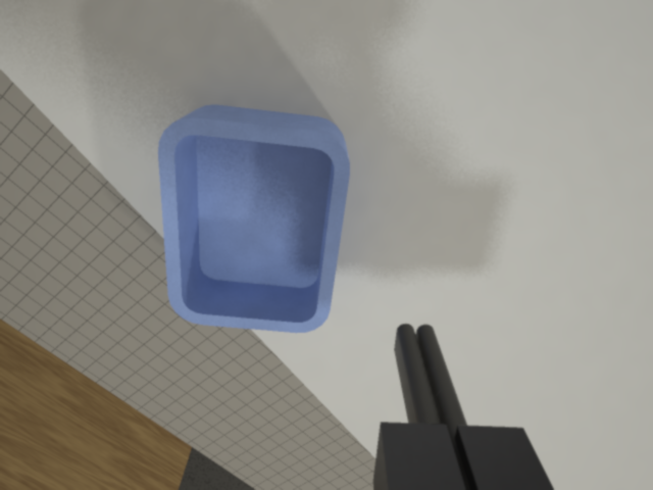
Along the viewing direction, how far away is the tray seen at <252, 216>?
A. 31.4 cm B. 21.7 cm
B.
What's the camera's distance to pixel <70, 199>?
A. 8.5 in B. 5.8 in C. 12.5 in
A.
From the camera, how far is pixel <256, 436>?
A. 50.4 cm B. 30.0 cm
B.
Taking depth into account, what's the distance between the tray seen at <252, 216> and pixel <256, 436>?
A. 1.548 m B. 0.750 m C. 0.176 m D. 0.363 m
C.
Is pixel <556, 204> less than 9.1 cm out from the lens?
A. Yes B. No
B.
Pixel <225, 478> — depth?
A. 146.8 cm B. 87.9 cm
A.
